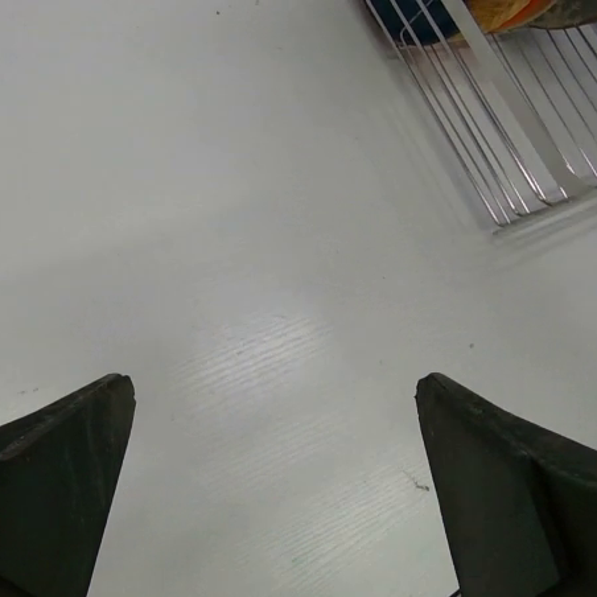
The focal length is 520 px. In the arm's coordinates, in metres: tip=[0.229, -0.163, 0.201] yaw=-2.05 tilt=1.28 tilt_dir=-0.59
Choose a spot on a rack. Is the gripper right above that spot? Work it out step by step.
Rack: at (546, 151)
Spot straight below the gripper: (186, 459)
Error right in the image ≈ 0.238 m
Error up in the image ≈ 0.219 m
Image right, in the arm's axes = (cos(yaw), sin(yaw)) = (cos(-2.05), sin(-2.05)) = (-0.461, -0.887)
Image up, in the arm's axes = (-sin(yaw), cos(yaw)) = (0.887, -0.461)
Move = error right × image right + error up × image up = 0.238 × (-0.461, -0.887) + 0.219 × (0.887, -0.461) = (0.085, -0.312) m
Target = tip + move = (0.229, -0.163) + (0.085, -0.312) = (0.314, -0.475) m
Length of the move = √(0.085² + (-0.312)²) = 0.323 m
Lined up (within 0.02 m)? 0.323 ≥ 0.02, so no
